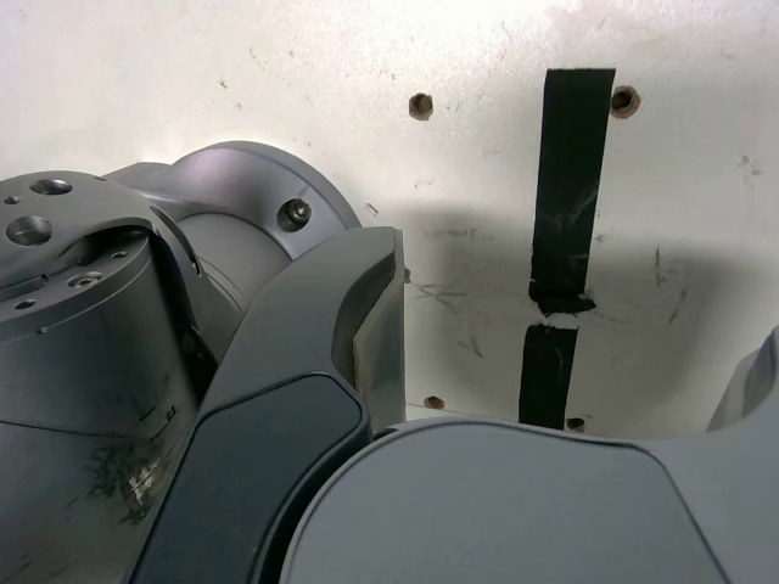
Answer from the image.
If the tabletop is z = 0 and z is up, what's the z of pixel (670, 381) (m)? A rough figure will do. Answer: 0.00 m
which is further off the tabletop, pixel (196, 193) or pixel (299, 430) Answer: Pixel (299, 430)
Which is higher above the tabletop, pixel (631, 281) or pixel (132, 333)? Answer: Pixel (132, 333)
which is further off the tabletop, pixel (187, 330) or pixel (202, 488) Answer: Pixel (202, 488)
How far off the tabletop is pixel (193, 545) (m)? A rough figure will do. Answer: 0.14 m
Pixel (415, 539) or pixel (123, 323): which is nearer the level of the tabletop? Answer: Pixel (123, 323)
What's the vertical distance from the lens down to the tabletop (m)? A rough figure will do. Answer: 0.16 m
